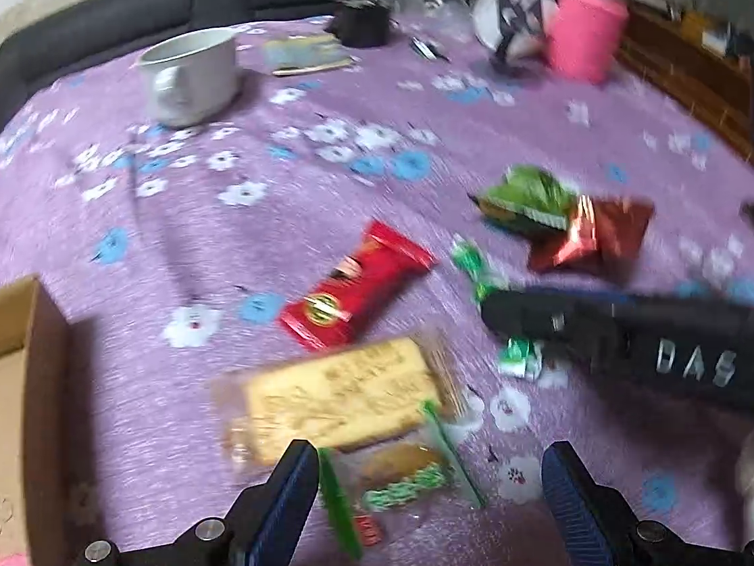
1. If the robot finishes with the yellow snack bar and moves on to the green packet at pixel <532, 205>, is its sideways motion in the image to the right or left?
right
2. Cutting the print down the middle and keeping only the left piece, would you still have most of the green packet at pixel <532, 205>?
no
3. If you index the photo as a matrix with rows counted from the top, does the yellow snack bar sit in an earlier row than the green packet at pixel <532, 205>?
no
